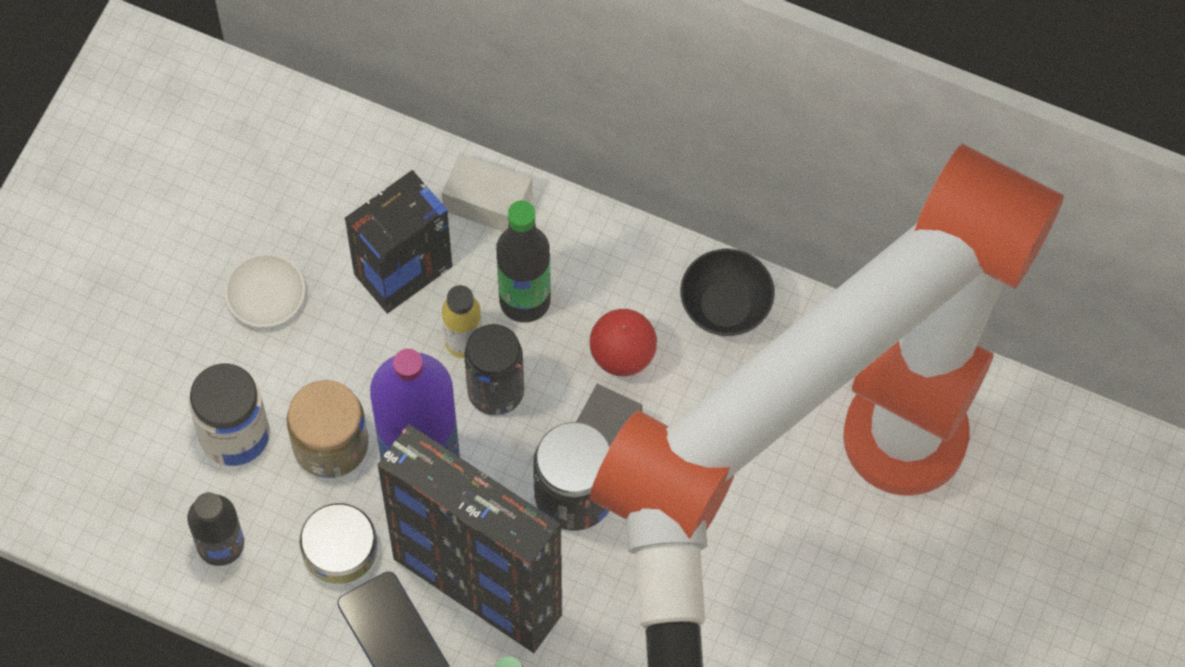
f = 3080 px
distance from camera to the jar at (229, 414), in centimetres?
334 centimeters
Would you say the box at (399, 241) sits under 500 centimeters away from the camera?
yes
what depth is the bottle at (523, 266) at
I need it in centimetres.
339 centimeters
what is distance of the point at (215, 442) to the camera
I need it in centimetres.
338 centimeters
Give the depth of the point at (834, 401) relative to the camera. I need it in centimetres.
349 centimeters
Quick check: how far is the point at (904, 218) from the box at (399, 241), in centimetres?
72 centimeters
Of the two, the point at (1163, 275) and the point at (623, 492), which is closest to the camera?
the point at (623, 492)
